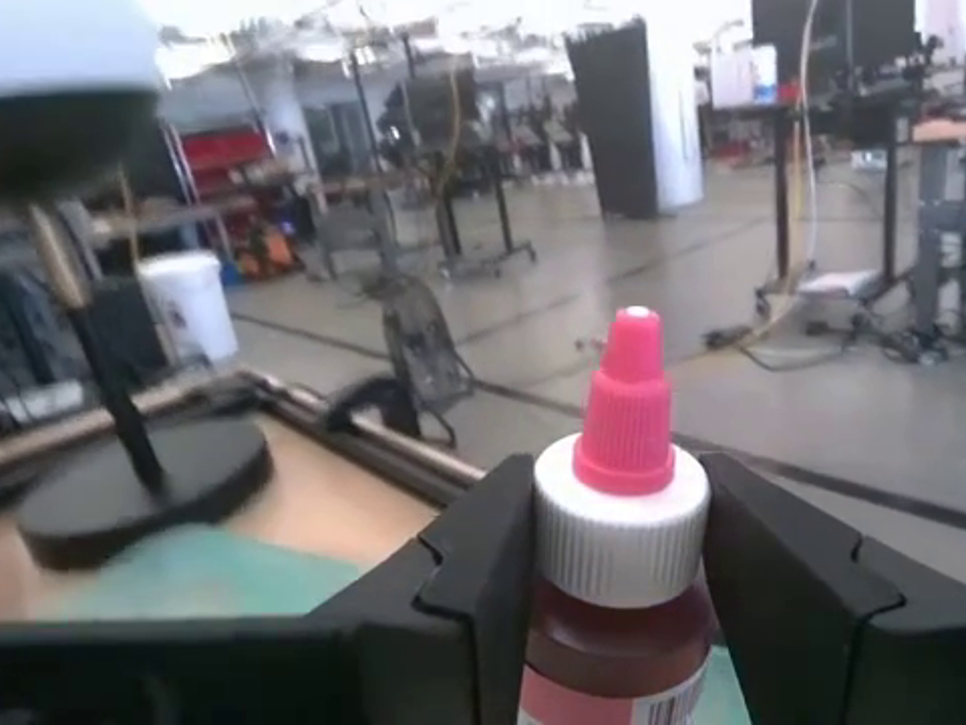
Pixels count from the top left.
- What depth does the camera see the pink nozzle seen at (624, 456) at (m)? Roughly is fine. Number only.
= 0.09
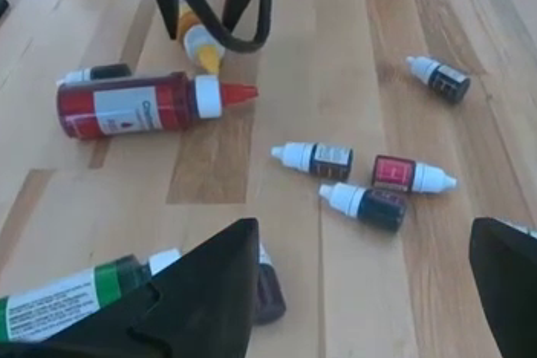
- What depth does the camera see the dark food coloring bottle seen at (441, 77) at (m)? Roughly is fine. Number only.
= 0.34
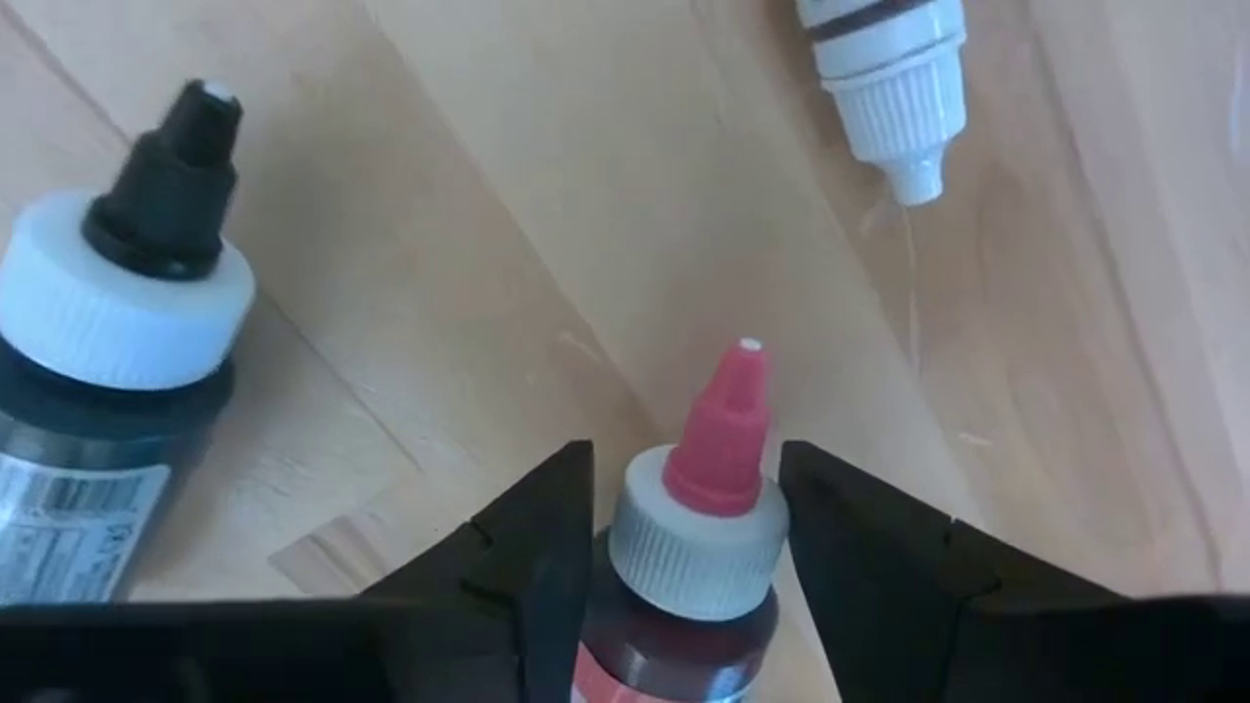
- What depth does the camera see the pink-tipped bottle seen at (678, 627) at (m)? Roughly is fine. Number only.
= 0.09
